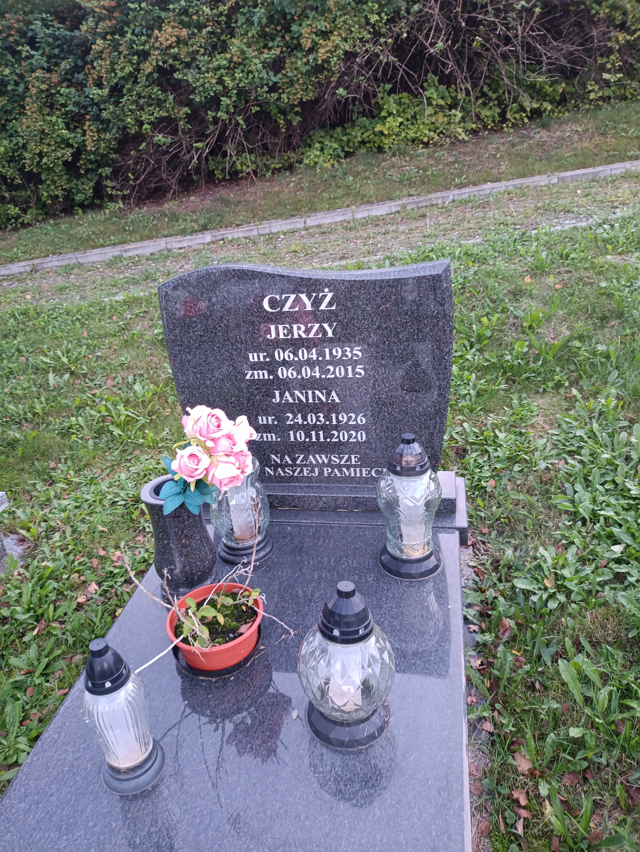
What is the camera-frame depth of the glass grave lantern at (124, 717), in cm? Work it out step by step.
Opposite edges: (96, 639), (139, 792)
Actual size across the view ≈ 25.2 cm
Apparent size = √((139 − 96)² + (792 − 639)²) = 159 px
Focal length ≈ 620 px
Distance from the camera = focal length × actual size ÷ apparent size = 620 × 25.2 ÷ 159 = 98.3 cm
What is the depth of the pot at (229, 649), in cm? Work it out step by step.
Opposite edges: (166, 620), (261, 620)
Actual size across the view ≈ 19.3 cm
Apparent size = 261 − 166 = 95 px
Distance from the camera = focal length × actual size ÷ apparent size = 620 × 19.3 ÷ 95 = 126.0 cm
